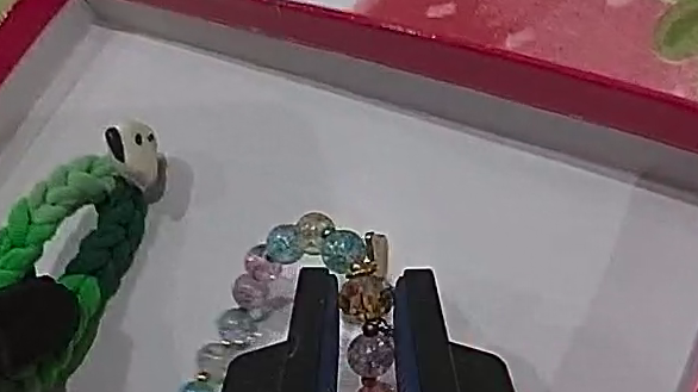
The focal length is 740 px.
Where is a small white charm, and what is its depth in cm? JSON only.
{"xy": [134, 140], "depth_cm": 18.0}
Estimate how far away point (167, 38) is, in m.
0.207
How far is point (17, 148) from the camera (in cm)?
20.2
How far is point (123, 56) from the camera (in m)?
0.209
